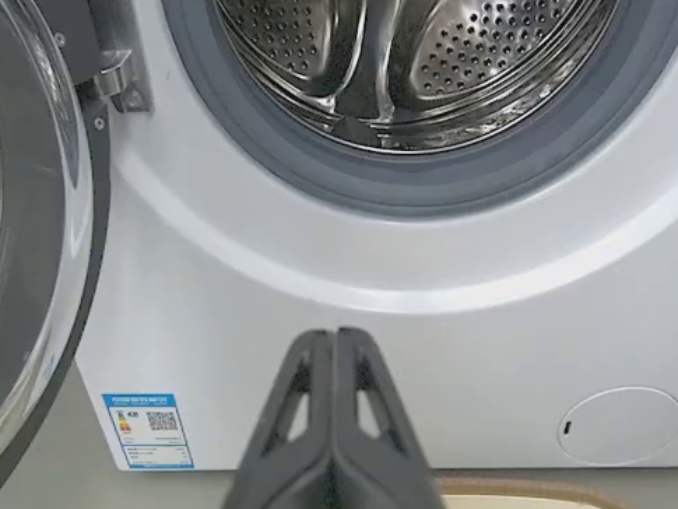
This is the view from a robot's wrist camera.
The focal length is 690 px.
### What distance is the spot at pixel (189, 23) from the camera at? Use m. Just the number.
0.458

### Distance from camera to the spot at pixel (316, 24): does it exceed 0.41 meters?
Yep.

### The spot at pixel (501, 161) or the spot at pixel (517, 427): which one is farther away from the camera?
spot at pixel (517, 427)

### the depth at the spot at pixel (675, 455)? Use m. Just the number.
0.647

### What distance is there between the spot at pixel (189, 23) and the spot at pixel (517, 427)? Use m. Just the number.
0.446

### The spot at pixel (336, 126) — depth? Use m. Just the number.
0.530

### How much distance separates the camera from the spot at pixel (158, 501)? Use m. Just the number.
0.693

